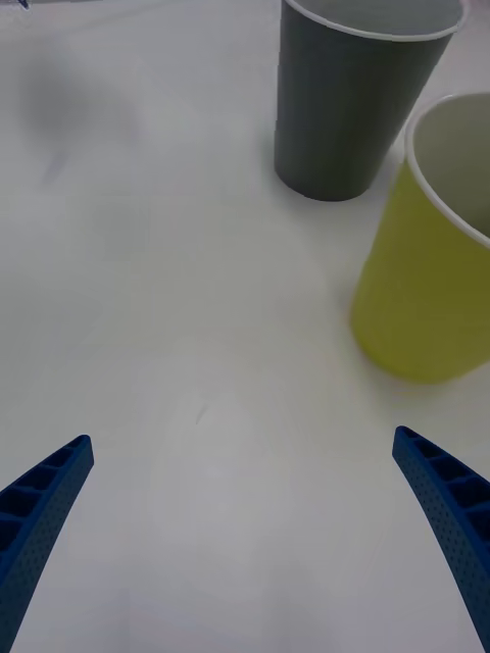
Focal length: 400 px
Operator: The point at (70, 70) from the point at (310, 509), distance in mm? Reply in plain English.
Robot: The straight-line distance between the point at (70, 70) and the point at (310, 509) is 775 mm.
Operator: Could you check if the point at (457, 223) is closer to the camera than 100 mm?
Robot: Nope
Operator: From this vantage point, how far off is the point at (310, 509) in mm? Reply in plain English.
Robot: The point at (310, 509) sits 371 mm from the camera.
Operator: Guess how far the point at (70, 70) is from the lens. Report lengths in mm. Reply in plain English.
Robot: In this image, the depth of the point at (70, 70) is roughly 682 mm.
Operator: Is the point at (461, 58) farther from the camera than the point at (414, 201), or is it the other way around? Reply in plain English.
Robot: Looking at the point at (461, 58) and the point at (414, 201), the one further back is the point at (461, 58).
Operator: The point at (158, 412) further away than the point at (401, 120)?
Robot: Nope
